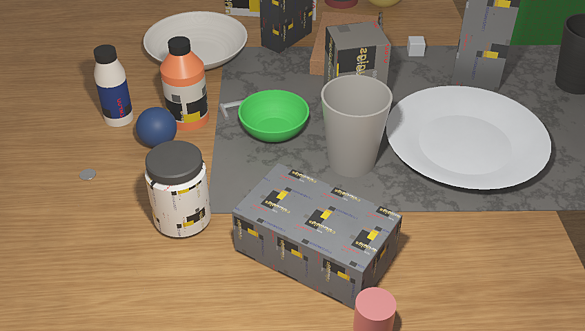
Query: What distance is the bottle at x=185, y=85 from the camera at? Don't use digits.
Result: Ninety-four centimetres
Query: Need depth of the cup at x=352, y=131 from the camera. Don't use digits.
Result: Eighty-five centimetres
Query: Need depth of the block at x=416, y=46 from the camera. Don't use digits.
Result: One hundred twelve centimetres
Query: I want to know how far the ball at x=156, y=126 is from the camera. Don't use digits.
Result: Ninety-three centimetres
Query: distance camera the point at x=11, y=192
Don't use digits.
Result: Ninety centimetres
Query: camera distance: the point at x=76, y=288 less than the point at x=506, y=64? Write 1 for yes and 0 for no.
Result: 1
